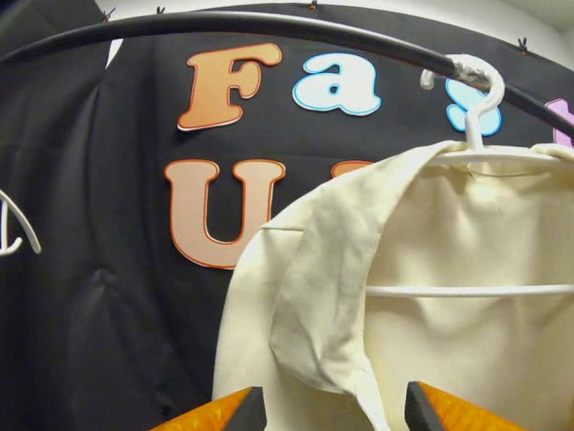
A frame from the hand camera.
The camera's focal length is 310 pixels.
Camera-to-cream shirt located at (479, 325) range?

~15.4 cm

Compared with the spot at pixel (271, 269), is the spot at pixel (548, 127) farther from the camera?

Yes

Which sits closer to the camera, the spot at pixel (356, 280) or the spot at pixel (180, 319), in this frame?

The spot at pixel (356, 280)

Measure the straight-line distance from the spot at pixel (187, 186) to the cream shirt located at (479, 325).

~74.9 cm

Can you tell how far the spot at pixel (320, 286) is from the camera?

~18.1 cm

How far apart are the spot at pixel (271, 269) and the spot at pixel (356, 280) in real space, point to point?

~9.0 cm

